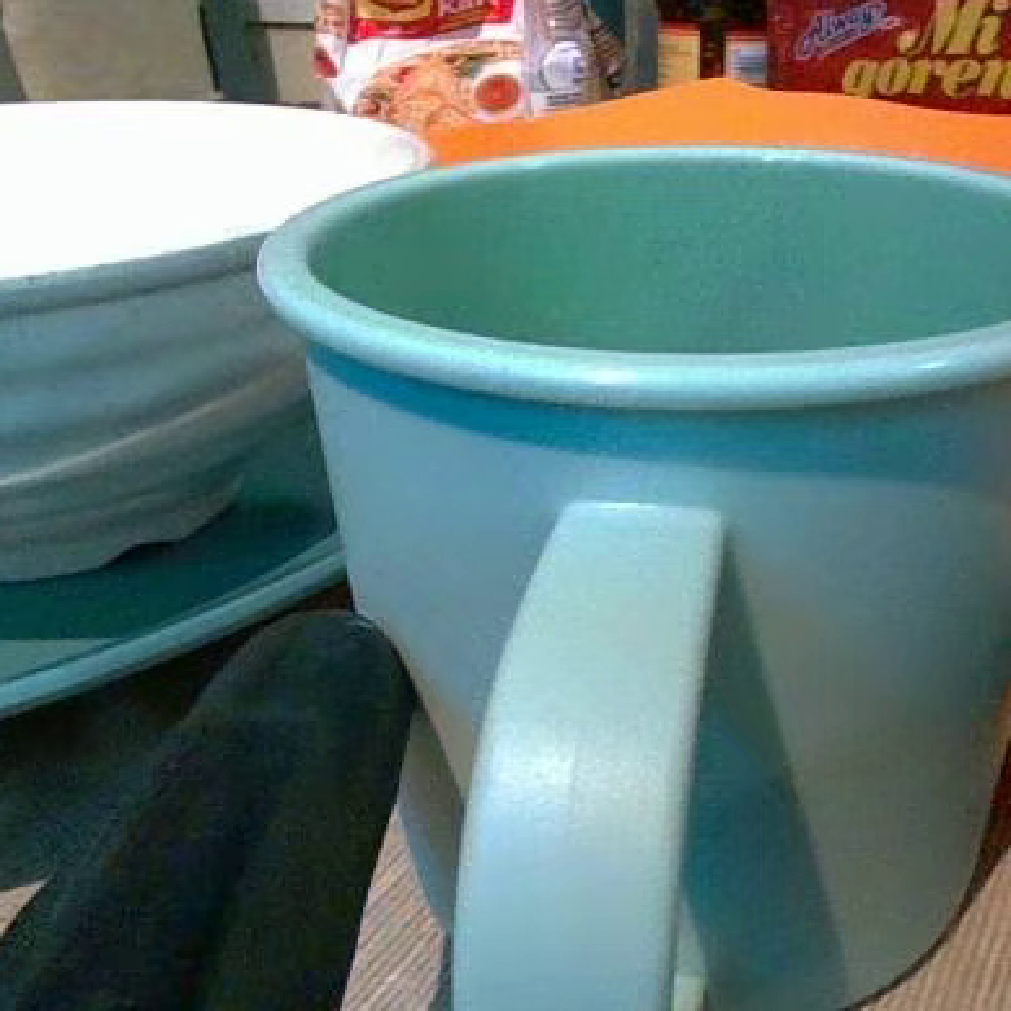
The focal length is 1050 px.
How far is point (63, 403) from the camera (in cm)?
14.0
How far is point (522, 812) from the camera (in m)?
0.058
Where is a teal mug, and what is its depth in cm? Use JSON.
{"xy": [703, 569], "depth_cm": 7.2}
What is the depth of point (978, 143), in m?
0.306
